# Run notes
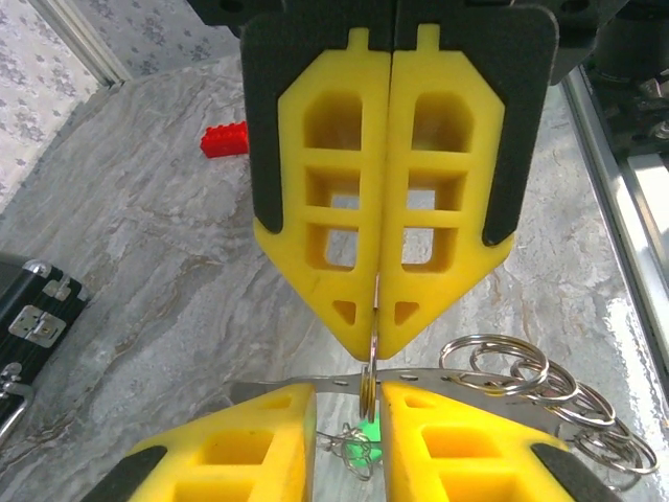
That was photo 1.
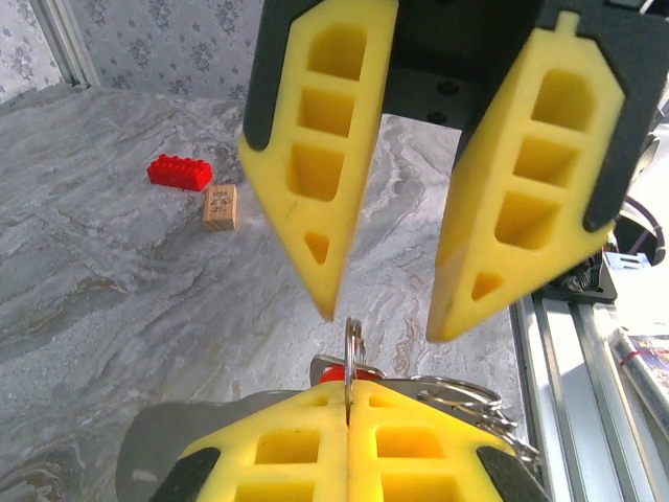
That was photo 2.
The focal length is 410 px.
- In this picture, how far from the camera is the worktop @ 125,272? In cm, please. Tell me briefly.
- 36.7cm or so.
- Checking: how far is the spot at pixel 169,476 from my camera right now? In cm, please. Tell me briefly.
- Looks like 5.8cm.
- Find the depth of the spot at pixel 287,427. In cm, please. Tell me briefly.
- I'd say 7.1cm.
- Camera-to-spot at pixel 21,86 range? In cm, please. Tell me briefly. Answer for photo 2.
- Depth: 65.9cm.
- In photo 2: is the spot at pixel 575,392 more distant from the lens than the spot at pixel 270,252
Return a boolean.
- false
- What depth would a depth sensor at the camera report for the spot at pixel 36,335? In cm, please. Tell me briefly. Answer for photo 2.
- 31.6cm, roughly.
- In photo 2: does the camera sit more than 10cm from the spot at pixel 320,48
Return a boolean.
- false
